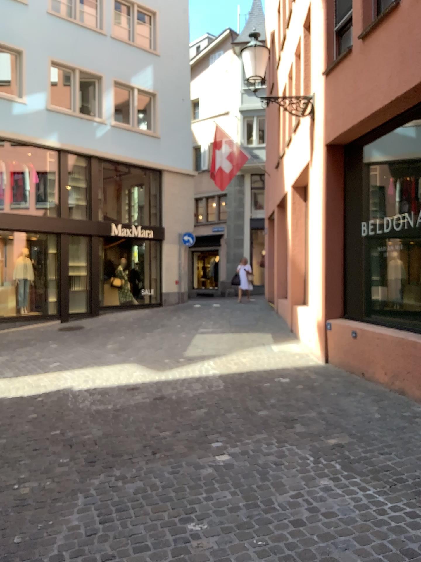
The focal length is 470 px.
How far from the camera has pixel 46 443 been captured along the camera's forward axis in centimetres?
428

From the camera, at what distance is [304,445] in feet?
12.5

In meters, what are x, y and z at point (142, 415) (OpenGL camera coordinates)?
(-0.72, -1.42, -4.93)

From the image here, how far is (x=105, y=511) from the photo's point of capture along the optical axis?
2965mm

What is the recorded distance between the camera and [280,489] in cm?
307

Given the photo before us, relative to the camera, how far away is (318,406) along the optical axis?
4828 mm

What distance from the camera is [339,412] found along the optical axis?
4.57m

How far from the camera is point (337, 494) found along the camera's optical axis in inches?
117

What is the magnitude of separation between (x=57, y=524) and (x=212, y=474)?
1084 mm

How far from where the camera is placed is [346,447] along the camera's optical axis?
371 cm

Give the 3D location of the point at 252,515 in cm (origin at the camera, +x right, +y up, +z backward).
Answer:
(24, -139, -277)

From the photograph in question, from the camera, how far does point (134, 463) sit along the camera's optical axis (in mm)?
3695

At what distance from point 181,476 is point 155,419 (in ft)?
4.69

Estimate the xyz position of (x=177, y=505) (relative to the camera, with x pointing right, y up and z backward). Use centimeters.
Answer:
(-21, -142, -296)
